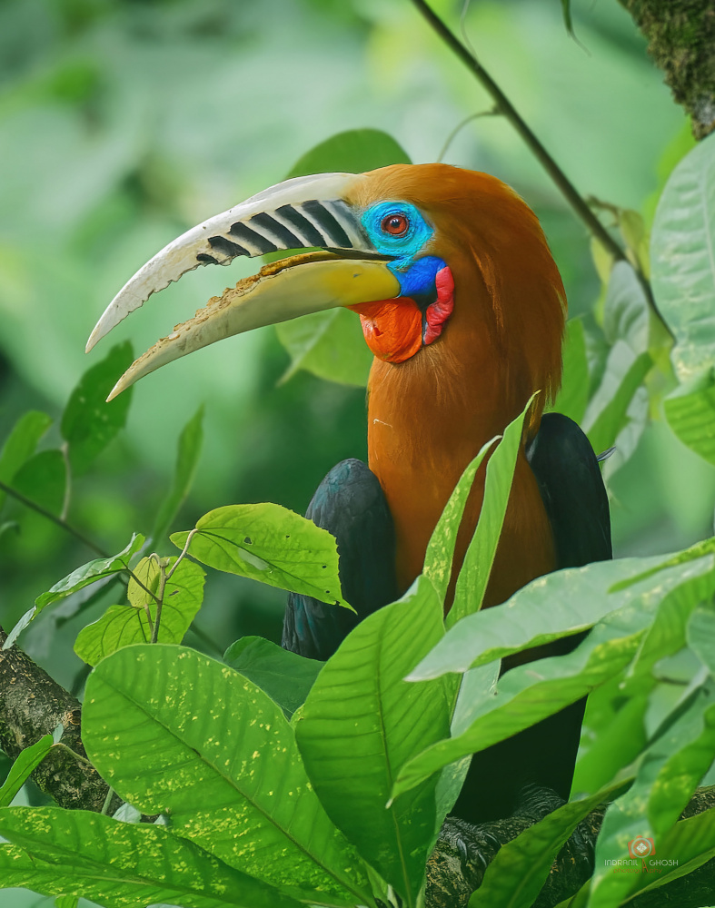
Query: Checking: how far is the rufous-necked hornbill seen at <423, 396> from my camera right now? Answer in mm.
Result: 996 mm.
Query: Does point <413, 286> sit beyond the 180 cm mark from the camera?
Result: Nope.
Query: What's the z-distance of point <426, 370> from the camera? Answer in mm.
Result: 999 mm.
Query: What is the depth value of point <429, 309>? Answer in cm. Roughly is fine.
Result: 100 cm.
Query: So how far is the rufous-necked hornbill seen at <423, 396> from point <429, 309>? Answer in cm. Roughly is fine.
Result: 7 cm.
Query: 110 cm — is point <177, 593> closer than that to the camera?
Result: Yep.
